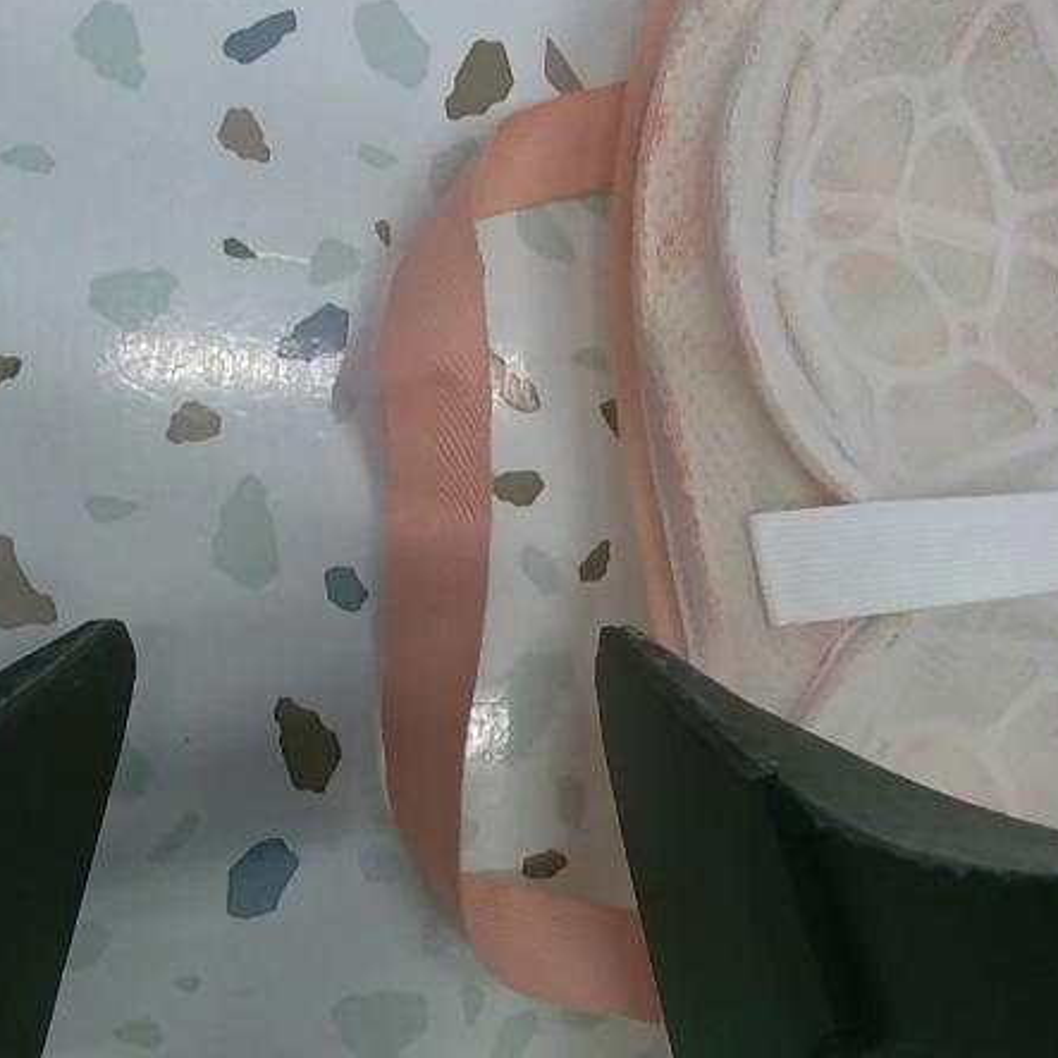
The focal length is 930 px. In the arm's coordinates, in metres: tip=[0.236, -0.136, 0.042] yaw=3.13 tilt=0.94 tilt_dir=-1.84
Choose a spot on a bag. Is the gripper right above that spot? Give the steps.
Bag: at (872, 151)
Spot straight below the gripper: (314, 627)
Offset right in the image ~ 0.125 m
Offset up in the image ~ 0.104 m
Image right, in the arm's axes = (cos(yaw), sin(yaw)) = (cos(3.13), sin(3.13)) = (-1.000, 0.012)
Image up, in the arm's axes = (-sin(yaw), cos(yaw)) = (-0.012, -1.000)
Move = offset right * image right + offset up * image up = 0.125 * (-1.000, 0.012) + 0.104 * (-0.012, -1.000) = (-0.126, -0.102) m
Goal = tip + move = (0.236, -0.136) + (-0.126, -0.102) = (0.110, -0.238) m
Length of the move = sqrt((-0.126)**2 + (-0.102)**2) = 0.162 m
Lined up (within 0.02 m)? 0.162 >= 0.02, so no
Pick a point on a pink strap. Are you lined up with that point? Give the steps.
Pink strap: at (560, 949)
Spot straight below the gripper: (314, 627)
Offset right in the image ~ 0.049 m
Offset up in the image ~ -0.065 m
Image right, in the arm's axes = (cos(yaw), sin(yaw)) = (cos(3.13), sin(3.13)) = (-1.000, 0.012)
Image up, in the arm's axes = (-sin(yaw), cos(yaw)) = (-0.012, -1.000)
Move = offset right * image right + offset up * image up = 0.049 * (-1.000, 0.012) + (-0.065) * (-0.012, -1.000) = (-0.048, 0.066) m
Goal = tip + move = (0.236, -0.136) + (-0.048, 0.066) = (0.188, -0.070) m
Length of the move = sqrt((-0.048)**2 + 0.066**2) = 0.082 m
Lined up (within 0.02 m)? 0.082 >= 0.02, so no
